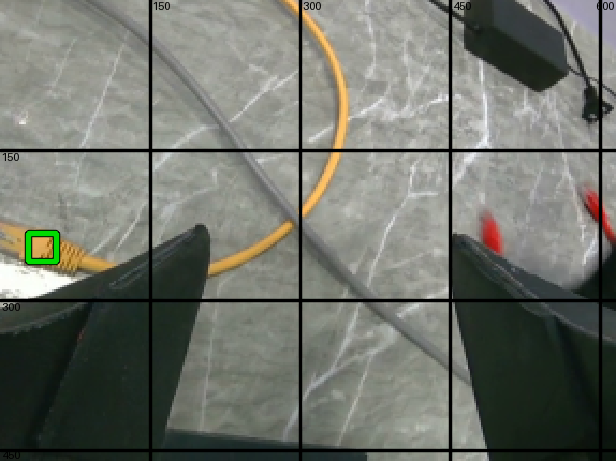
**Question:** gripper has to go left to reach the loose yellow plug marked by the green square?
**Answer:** yes

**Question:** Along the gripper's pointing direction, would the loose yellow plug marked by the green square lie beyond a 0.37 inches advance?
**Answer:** yes

